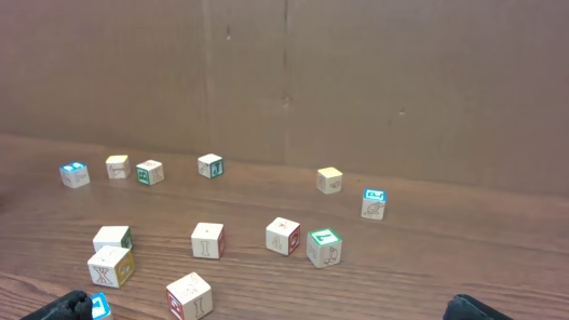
In the real world, how wide is the white cube at column 190, row 301? No need to be exact. Reply in plain English.
Answer:
4 cm wide.
